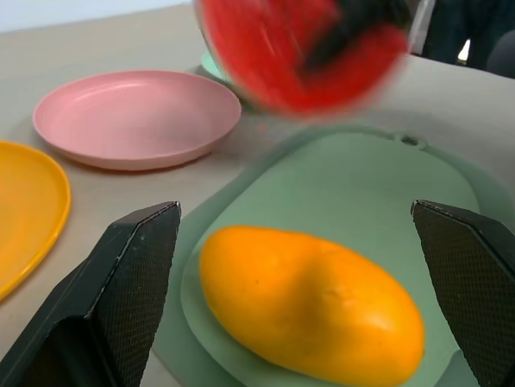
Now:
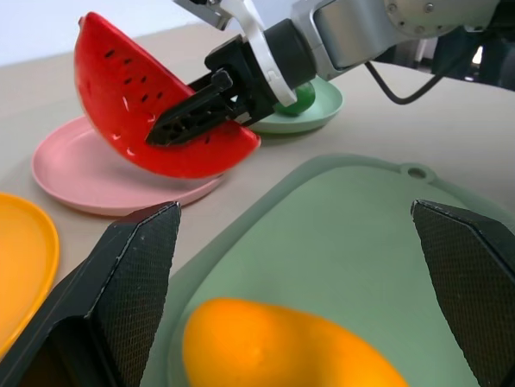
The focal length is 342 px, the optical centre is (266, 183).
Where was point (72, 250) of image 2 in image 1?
[79, 196]
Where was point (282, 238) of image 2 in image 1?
[284, 191]
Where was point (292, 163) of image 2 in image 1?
[290, 129]
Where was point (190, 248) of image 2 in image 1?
[196, 197]
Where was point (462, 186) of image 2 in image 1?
[451, 153]
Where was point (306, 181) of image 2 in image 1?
[305, 144]
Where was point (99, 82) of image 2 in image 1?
moved
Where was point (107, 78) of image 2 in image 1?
moved
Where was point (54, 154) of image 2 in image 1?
[56, 111]
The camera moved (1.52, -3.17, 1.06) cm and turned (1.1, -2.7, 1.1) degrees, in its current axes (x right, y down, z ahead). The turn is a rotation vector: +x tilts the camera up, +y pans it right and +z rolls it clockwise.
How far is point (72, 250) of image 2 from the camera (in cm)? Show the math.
Match in image 1: (79, 196)
Lens distortion: small
Corrected for the turn = (79, 196) rotated by (-1.1, 2.7, -1.1) degrees = (100, 206)
Shift in y = 206 − 250 = -44 px
Pixels from centre = 206 − 183 = 23 px
Depth = (focal length × move down − pixels from centre × move ahead) ÷ shift = (342 × (-3.17) − 23 × 1.06) ÷ (-44) = (-1084.14 − 24.38) ÷ (-44) = -1108.52 ÷ (-44) = 25.2 cm
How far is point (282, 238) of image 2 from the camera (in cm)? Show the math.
Match in image 1: (284, 191)
Lens distortion: small
Corrected for the turn = (284, 191) rotated by (-1.1, 2.7, -1.1) degrees = (300, 197)
Shift in y = 197 − 238 = -41 px
Pixels from centre = 197 − 183 = 14 px
Depth = (focal length × move down − pixels from centre × move ahead) ÷ shift = (342 × (-3.17) − 14 × 1.06) ÷ (-41) = (-1084.14 − 14.84) ÷ (-41) = -1098.98 ÷ (-41) = 26.8 cm
